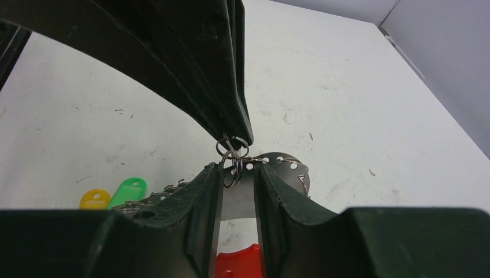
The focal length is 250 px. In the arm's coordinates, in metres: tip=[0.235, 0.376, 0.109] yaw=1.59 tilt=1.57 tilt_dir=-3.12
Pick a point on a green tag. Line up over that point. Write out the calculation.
Green tag: at (132, 190)
Spot straight below the gripper: (238, 169)
Error right in the picture ≈ -0.069 m
Error up in the picture ≈ 0.025 m (measured in the arm's xy plane; from this camera angle, the point appears below the landing spot)
Picture right, in the arm's axes = (cos(yaw), sin(yaw)) = (cos(1.59), sin(1.59)) = (-0.019, 1.000)
Picture up, in the arm's axes = (-sin(yaw), cos(yaw)) = (-1.000, -0.019)
Move = error right × picture right + error up × picture up = -0.069 × (-0.019, 1.000) + 0.025 × (-1.000, -0.019) = (-0.024, -0.069) m
Target = tip + move = (0.235, 0.376) + (-0.024, -0.069) = (0.211, 0.307) m
Length of the move = √((-0.024)² + (-0.069)²) = 0.073 m
Already lined up (within 0.02 m)? 0.073 ≥ 0.02, so no
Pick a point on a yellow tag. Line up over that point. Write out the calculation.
Yellow tag: at (94, 201)
Spot straight below the gripper: (238, 169)
Error right in the picture ≈ -0.096 m
Error up in the picture ≈ 0.013 m (measured in the arm's xy plane; from this camera angle, the point appears below the landing spot)
Picture right, in the arm's axes = (cos(yaw), sin(yaw)) = (cos(1.59), sin(1.59)) = (-0.019, 1.000)
Picture up, in the arm's axes = (-sin(yaw), cos(yaw)) = (-1.000, -0.019)
Move = error right × picture right + error up × picture up = -0.096 × (-0.019, 1.000) + 0.013 × (-1.000, -0.019) = (-0.011, -0.096) m
Target = tip + move = (0.235, 0.376) + (-0.011, -0.096) = (0.224, 0.280) m
Length of the move = √((-0.011)² + (-0.096)²) = 0.097 m
Already lined up (within 0.02 m)? 0.097 ≥ 0.02, so no
